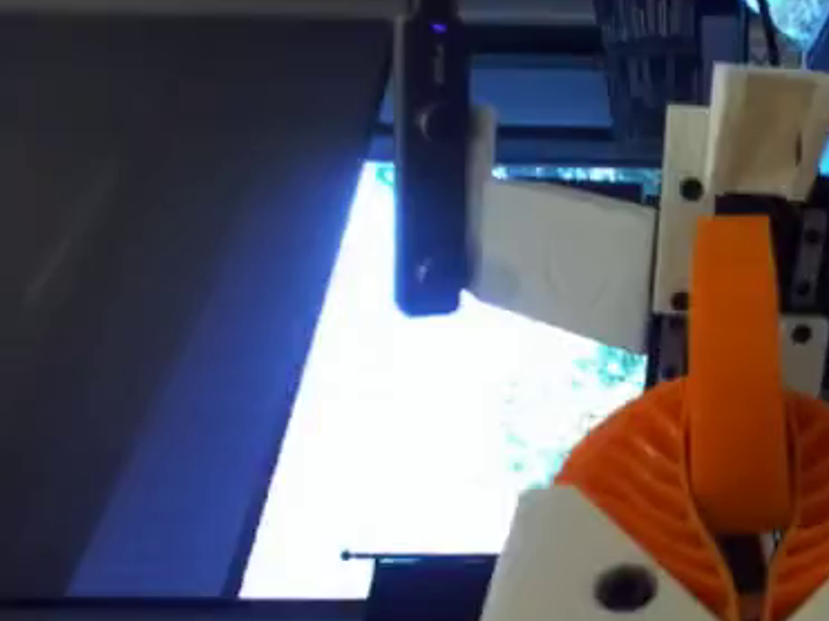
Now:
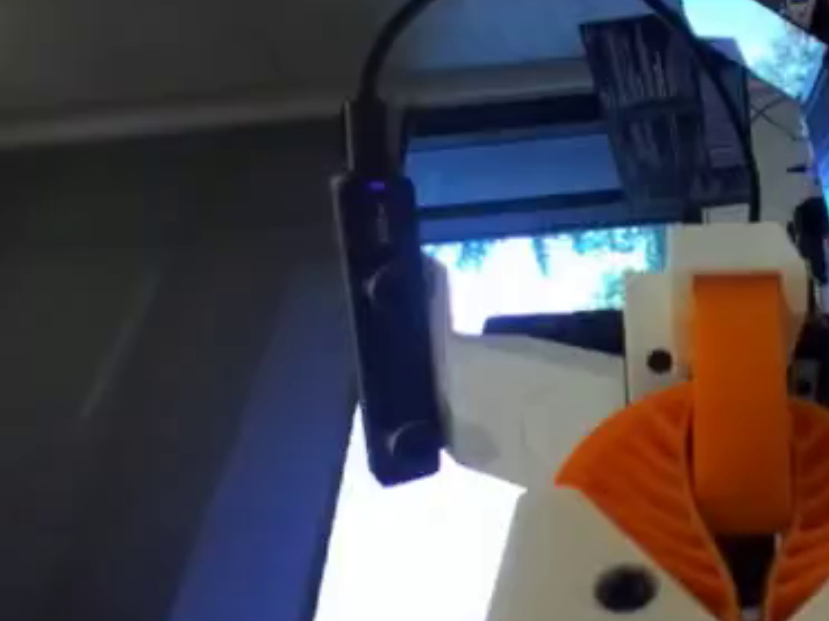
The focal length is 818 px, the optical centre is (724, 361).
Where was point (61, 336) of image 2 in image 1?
[14, 211]
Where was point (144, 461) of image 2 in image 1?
[93, 348]
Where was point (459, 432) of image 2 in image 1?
[485, 270]
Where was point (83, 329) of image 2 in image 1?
[38, 207]
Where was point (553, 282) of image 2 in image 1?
hidden
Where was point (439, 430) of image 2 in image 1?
[465, 268]
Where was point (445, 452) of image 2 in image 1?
[467, 292]
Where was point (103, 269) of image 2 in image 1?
[64, 147]
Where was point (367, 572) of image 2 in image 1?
[316, 482]
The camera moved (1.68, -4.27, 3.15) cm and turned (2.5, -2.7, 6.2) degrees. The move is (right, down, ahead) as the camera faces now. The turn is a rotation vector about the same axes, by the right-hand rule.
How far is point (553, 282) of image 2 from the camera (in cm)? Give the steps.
Same point in image 1: hidden, so can't triangulate
Depth ≈ 364.5 cm
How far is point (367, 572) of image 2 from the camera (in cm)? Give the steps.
Same point in image 1: (316, 482)
Lens distortion: small
Corrected for the turn = (316, 482) rotated by (-2.5, 2.7, -6.2) degrees = (377, 557)
Shift in y = 557 - 572 = -15 px
Pixels from centre = 557 - 361 = 196 px
Depth = (focal length × move down - pixels from centre × move ahead) / shift = (818 × (-4.27) - 196 × 3.15) / (-15) = (-3492.86 - 617.4) / (-15) = -4110.26 / (-15) = 274.0 cm
